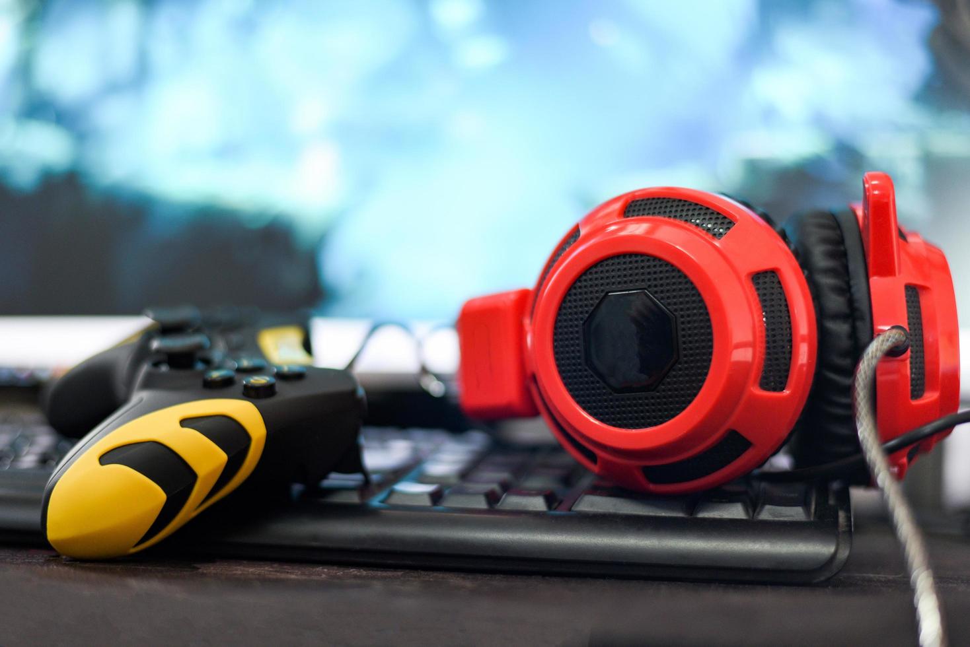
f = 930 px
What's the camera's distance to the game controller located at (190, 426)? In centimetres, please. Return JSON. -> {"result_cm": 30.5}
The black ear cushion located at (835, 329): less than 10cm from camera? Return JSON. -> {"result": false}
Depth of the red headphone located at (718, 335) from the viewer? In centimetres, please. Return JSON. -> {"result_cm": 29.3}
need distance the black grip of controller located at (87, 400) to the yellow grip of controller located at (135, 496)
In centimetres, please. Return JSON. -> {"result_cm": 13.6}
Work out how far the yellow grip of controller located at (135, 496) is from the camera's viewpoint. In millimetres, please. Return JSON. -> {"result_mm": 292}
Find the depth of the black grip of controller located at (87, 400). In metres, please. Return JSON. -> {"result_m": 0.409}
